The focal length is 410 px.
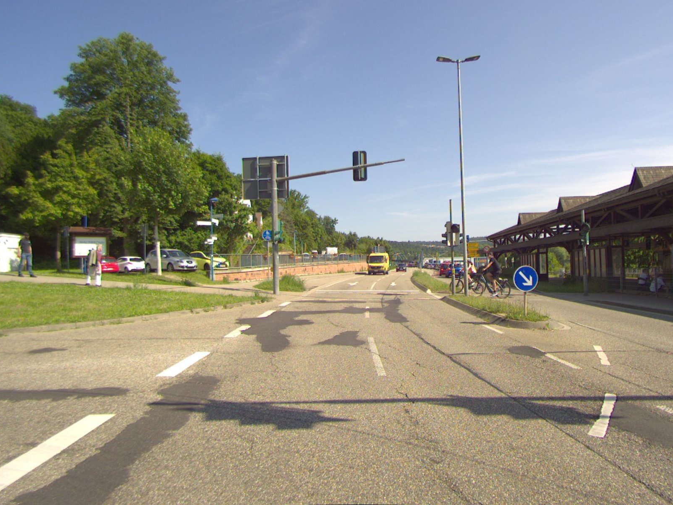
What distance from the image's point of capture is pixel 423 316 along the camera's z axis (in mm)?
11403

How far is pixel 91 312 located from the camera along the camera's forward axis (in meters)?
11.1

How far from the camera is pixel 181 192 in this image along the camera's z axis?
22.5m

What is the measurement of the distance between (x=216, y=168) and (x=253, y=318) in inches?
1590

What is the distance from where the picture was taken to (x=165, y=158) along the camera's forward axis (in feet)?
72.8

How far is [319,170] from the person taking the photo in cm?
1918

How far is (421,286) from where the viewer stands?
899 inches

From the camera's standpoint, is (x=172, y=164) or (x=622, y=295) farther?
(x=172, y=164)

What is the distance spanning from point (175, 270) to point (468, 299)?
64.6 feet

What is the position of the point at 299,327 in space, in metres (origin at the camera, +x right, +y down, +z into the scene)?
(-0.85, 1.67, 9.71)

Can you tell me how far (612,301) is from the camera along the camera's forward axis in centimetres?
1437

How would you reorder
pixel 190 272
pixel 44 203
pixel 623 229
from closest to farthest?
pixel 623 229 < pixel 44 203 < pixel 190 272

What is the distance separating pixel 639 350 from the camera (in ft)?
22.1

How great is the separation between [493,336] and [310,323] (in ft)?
14.0

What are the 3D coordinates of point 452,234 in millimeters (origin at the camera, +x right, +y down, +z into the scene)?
(5418, -805, 18969)

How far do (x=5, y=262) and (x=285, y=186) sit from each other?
116ft

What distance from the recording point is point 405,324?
996 centimetres

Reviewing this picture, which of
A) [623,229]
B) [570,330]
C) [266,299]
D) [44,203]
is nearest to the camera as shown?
[570,330]

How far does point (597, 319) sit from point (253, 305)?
404 inches

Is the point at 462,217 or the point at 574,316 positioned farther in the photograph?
the point at 462,217

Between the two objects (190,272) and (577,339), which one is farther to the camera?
(190,272)

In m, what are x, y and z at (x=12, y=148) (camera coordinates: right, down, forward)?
(-33.24, -10.28, 44.94)

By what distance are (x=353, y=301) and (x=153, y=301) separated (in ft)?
21.9
